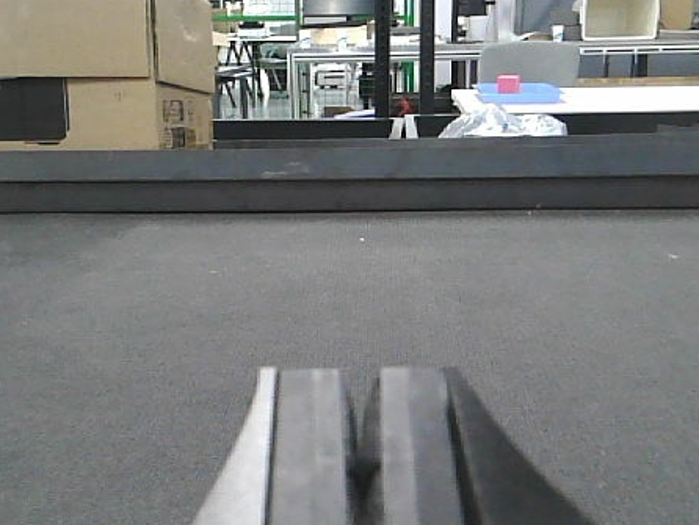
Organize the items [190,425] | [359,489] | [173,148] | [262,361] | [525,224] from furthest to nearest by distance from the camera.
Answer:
[173,148]
[525,224]
[262,361]
[190,425]
[359,489]

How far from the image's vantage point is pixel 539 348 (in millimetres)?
572

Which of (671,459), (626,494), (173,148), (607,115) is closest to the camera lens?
(626,494)

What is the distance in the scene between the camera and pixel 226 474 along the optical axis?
95 millimetres

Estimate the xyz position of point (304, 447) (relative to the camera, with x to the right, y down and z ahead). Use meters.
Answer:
(-0.005, 0.022, 0.096)

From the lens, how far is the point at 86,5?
92.1cm

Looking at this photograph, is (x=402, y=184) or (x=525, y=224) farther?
(x=402, y=184)

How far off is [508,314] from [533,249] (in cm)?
17.2

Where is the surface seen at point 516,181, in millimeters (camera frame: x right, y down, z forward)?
(202, -99, 932)

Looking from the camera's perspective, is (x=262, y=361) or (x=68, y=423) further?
(x=262, y=361)

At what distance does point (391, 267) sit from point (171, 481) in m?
0.366

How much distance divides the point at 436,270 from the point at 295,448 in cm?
65.0

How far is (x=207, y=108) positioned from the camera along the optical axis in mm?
1192

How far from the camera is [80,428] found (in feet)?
1.580

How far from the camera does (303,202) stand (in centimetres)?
95.1

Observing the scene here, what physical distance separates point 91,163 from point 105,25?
16.7 cm

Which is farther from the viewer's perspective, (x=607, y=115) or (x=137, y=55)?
(x=607, y=115)

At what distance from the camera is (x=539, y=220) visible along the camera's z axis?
890mm

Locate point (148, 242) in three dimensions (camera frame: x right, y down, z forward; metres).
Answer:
(-0.219, -0.023, 0.848)

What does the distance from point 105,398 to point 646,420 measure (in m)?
0.340

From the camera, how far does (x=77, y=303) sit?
2.220 feet

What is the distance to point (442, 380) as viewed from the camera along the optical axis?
4.32 inches

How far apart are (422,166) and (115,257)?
0.367m
